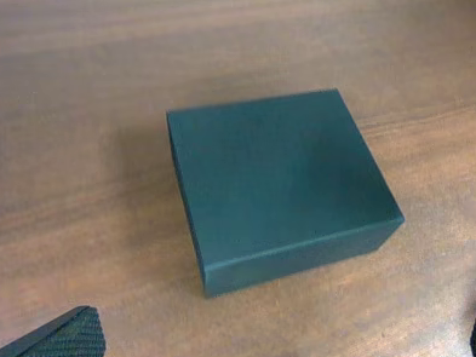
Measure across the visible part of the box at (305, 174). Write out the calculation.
Physical size ≈ 20.4 cm
Edge pixels: (184, 205), (372, 158)
Size in the image = √((372 − 184)² + (205 − 158)²) = 194 px
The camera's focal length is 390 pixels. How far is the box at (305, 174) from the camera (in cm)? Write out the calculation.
Depth = focal length × physical size / size in the image = 390 × 20.4 / 194 = 41.0 cm
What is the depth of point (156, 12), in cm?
61.3
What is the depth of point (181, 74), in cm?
55.3
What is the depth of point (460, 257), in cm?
48.3
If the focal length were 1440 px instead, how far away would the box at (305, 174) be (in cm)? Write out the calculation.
Depth = focal length × physical size / size in the image = 1440 × 20.4 / 194 = 151.4 cm
